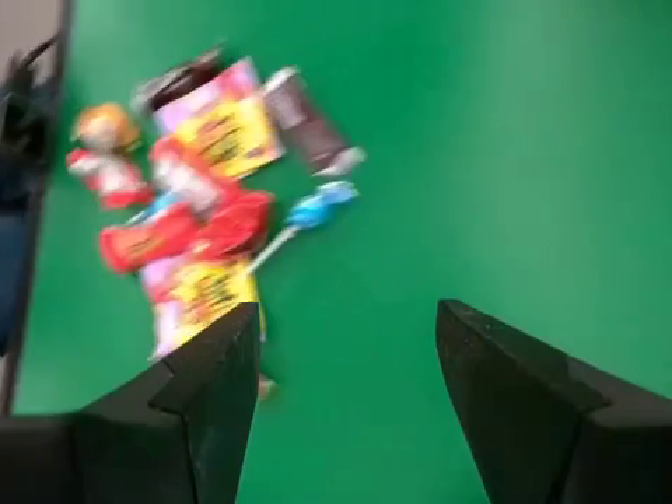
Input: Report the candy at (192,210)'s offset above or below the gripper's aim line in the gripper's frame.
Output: Down: 3.1 centimeters.
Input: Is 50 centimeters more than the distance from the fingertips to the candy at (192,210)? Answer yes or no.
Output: Yes.
